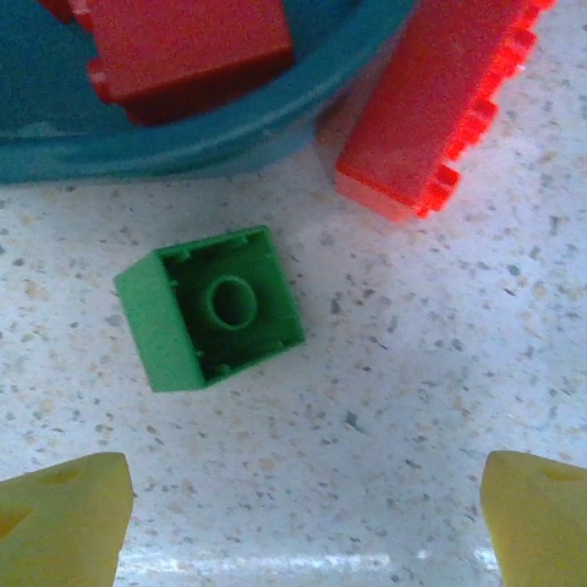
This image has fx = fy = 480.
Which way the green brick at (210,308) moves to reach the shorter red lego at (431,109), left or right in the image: right.
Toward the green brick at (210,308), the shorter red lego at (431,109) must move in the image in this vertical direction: down.
